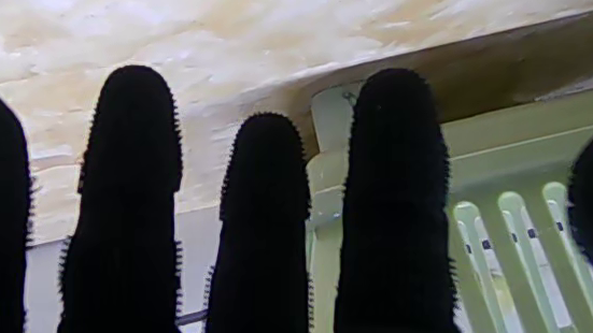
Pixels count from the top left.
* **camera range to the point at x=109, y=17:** 17.5 centimeters
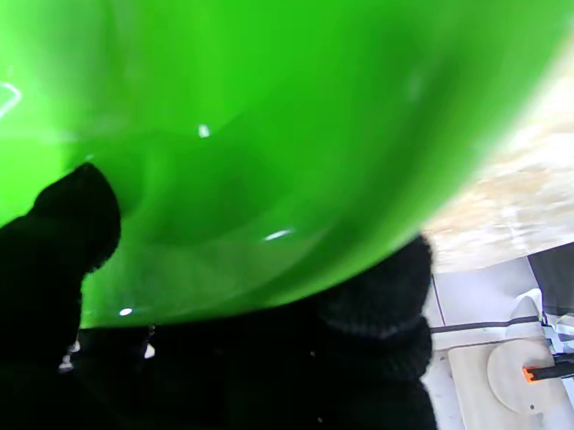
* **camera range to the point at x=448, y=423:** 64.4 centimeters
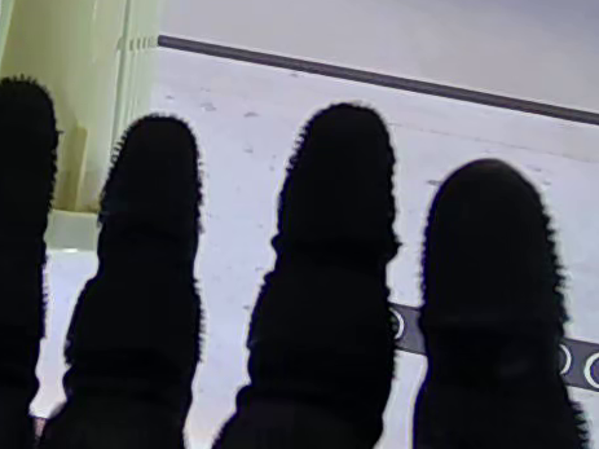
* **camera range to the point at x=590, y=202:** 60.3 centimeters
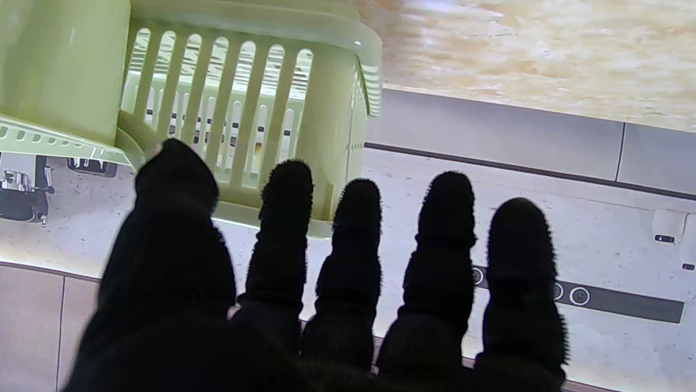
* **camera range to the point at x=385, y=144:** 57.3 centimeters
